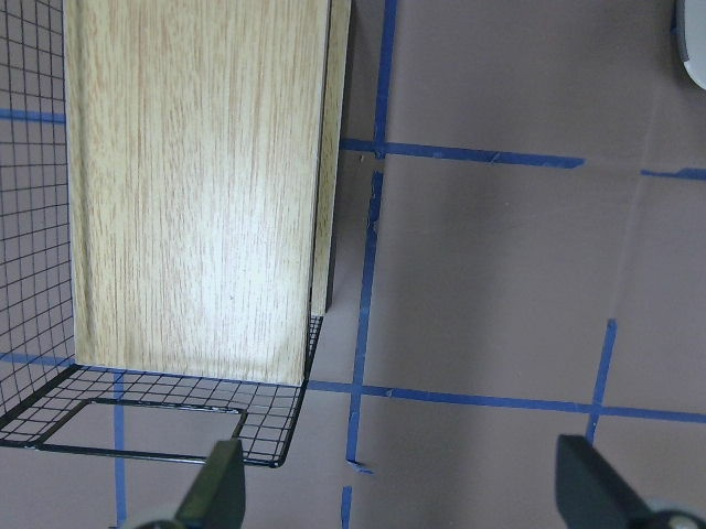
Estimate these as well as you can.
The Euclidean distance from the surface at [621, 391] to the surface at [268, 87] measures 44.2 centimeters.
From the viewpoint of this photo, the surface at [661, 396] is 51.1 centimeters away.
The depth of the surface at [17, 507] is 55.3 centimeters.
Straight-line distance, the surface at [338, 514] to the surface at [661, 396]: 35.4 centimeters.
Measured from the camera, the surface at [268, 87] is 31.5 centimeters away.
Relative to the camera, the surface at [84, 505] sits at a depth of 55.0 centimeters.
